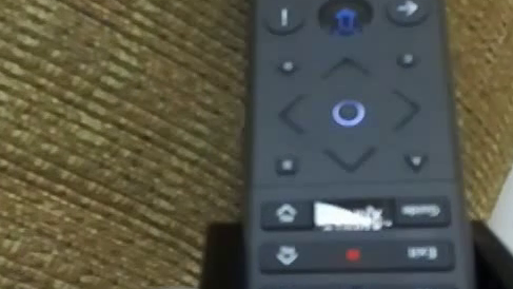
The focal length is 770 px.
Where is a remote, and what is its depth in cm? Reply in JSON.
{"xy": [359, 253], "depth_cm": 14.0}
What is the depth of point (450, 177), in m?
0.143
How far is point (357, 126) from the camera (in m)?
0.151
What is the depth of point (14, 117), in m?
0.182
